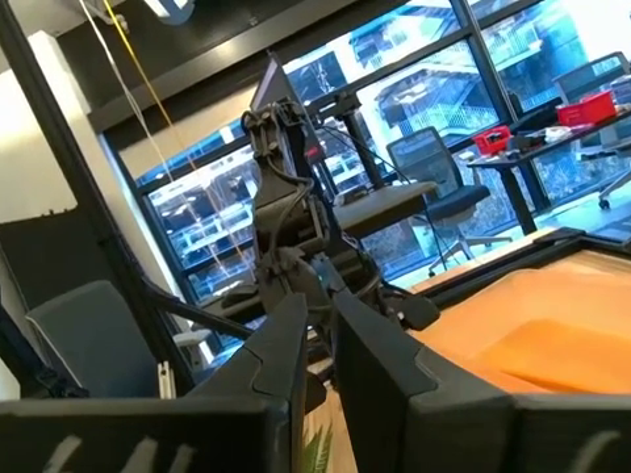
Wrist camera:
How far off is the spot at 422,159 from the spot at 480,298? Report lengths in m. Digits only.

3.13

Camera-to-spot at 441,38 range? Report lengths in m. Digits only.

3.54

Roughly how much farther back than the spot at 395,448 is the spot at 384,96? Report lengths in m. Digits only.

3.56

Depth of the spot at 480,298 from the viewer? Report lengths in m. Digits only.

0.58

